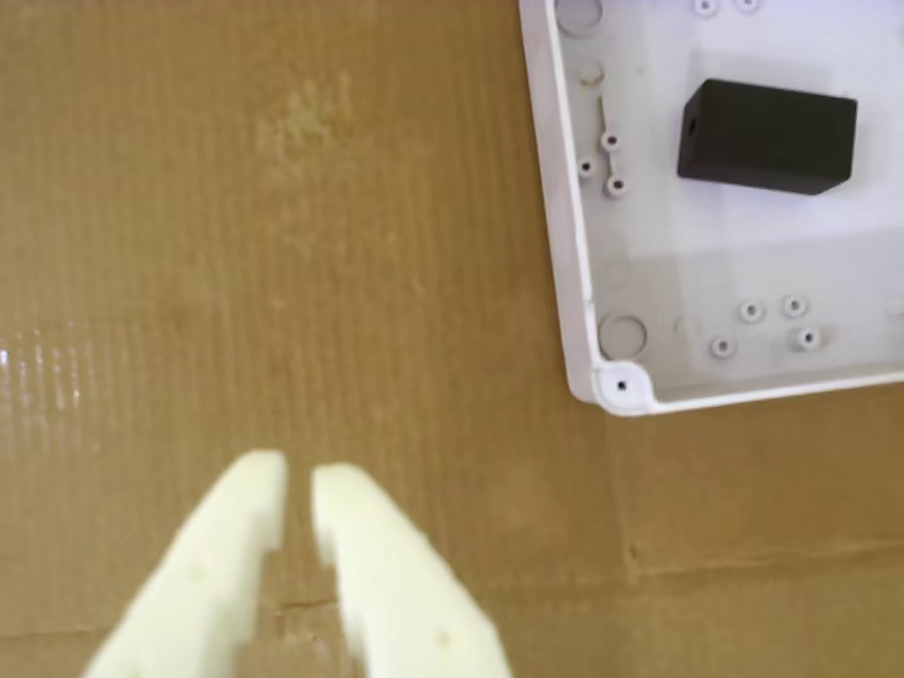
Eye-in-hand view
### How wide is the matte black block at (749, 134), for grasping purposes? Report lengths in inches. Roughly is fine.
1

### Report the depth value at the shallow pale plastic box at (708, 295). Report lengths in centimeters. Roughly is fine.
30

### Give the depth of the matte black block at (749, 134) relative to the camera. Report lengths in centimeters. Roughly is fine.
29

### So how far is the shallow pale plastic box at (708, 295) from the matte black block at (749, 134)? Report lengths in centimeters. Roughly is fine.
4

